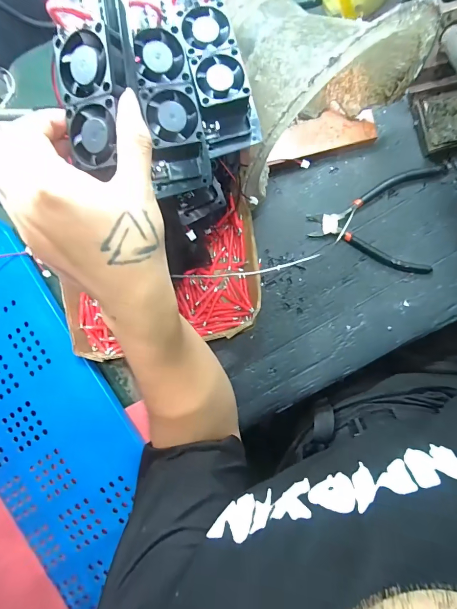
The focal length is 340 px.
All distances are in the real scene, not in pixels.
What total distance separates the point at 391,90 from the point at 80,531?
0.65 m

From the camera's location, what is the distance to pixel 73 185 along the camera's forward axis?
0.616 ft

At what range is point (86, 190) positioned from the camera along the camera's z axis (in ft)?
0.62

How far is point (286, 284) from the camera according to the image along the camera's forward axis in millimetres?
430

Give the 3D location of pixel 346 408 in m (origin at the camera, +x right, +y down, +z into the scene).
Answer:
(0.152, 0.134, 0.450)

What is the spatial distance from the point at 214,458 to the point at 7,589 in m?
0.38

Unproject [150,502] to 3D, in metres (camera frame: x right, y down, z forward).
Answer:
(-0.067, 0.167, 0.288)

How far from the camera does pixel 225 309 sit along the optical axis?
416mm

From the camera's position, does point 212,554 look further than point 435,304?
No

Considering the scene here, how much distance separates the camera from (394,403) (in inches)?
16.93

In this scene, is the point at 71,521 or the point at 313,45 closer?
the point at 313,45

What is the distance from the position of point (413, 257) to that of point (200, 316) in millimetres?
266

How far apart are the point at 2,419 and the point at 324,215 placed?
0.51 meters

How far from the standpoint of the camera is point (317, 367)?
42.5 centimetres

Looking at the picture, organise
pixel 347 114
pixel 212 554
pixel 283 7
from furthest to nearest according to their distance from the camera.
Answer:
pixel 347 114
pixel 283 7
pixel 212 554

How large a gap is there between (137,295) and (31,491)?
40.9cm

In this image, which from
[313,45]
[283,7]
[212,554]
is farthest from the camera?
[283,7]

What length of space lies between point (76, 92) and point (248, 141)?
0.429ft

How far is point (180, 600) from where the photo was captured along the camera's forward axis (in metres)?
0.21

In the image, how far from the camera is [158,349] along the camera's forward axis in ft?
0.81

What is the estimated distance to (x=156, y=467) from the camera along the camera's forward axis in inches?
12.46

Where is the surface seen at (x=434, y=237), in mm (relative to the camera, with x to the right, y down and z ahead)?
(245, -80, 416)

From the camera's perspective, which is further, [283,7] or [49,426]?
[49,426]
